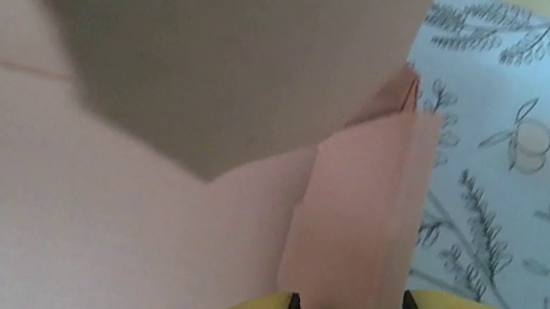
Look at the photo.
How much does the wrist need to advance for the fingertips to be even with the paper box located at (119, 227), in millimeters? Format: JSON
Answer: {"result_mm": 28}
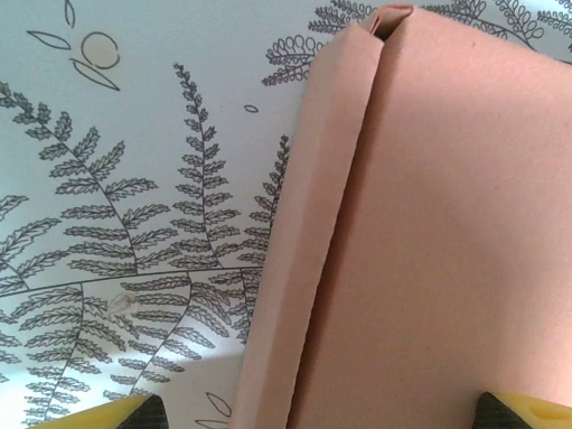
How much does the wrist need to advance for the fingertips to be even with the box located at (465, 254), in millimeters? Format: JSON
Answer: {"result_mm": 7}
